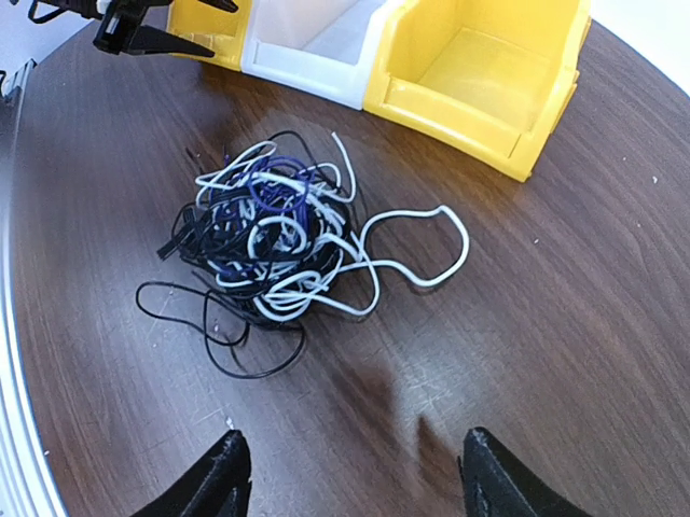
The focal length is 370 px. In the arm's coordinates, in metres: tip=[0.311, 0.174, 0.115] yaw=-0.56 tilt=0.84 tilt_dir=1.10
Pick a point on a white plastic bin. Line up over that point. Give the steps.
White plastic bin: at (303, 35)
Going straight down, the gripper lands at: (376, 430)
Gap right in the picture ≈ -0.051 m
Gap up in the picture ≈ 0.324 m
Picture right, in the arm's axes = (cos(yaw), sin(yaw)) = (cos(-0.56), sin(-0.56)) = (0.847, -0.531)
Picture up, in the arm's axes = (-sin(yaw), cos(yaw)) = (0.531, 0.847)
Move = gap right · picture right + gap up · picture up = -0.051 · (0.847, -0.531) + 0.324 · (0.531, 0.847) = (0.129, 0.302) m
Goal = tip + move = (0.311, 0.174) + (0.129, 0.302) = (0.440, 0.476) m
Length of the move = √(0.129² + 0.302²) = 0.328 m
Lined up before moving (within 0.02 m)? 0.328 ≥ 0.02, so no
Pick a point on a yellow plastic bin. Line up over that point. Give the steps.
Yellow plastic bin: at (478, 74)
Going straight down, the gripper lands at: (376, 430)
Gap right in the picture ≈ 0.100 m
Gap up in the picture ≈ 0.262 m
Picture right, in the arm's axes = (cos(yaw), sin(yaw)) = (cos(-0.56), sin(-0.56)) = (0.847, -0.531)
Picture up, in the arm's axes = (-sin(yaw), cos(yaw)) = (0.531, 0.847)
Move = gap right · picture right + gap up · picture up = 0.100 · (0.847, -0.531) + 0.262 · (0.531, 0.847) = (0.224, 0.169) m
Goal = tip + move = (0.311, 0.174) + (0.224, 0.169) = (0.535, 0.343) m
Length of the move = √(0.224² + 0.169²) = 0.281 m
Lined up before moving (within 0.02 m)? 0.281 ≥ 0.02, so no
